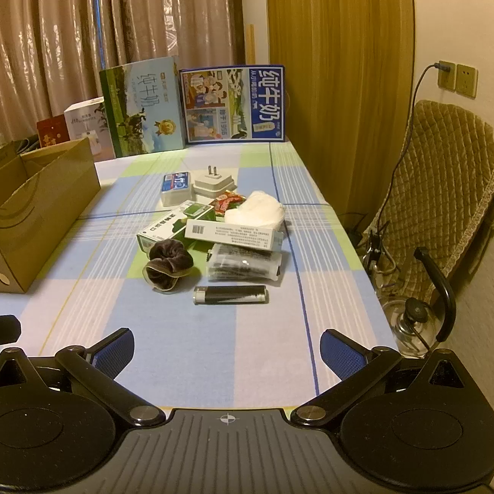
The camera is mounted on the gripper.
Check this for me: is the dark scrunchie narrower than 4 cm? Reply YES or NO. NO
Keeping the camera still, which direction would the green box at (171, 228) have to move to be centred left-to-right in the image? Answer left or right. right
What is the camera-frame offset (left/right, up/down, forward/back) of the dark scrunchie at (167, 268) relative to the white box at (232, 234)? (in cm) left 7.5 cm, then down 4.2 cm, then back 3.4 cm
Which direction on screen, down or up, brings the lighter to the white tissue wad? up
What horizontal direction, left or right, takes the white tissue wad to the green box at (171, 228) in this picture? left
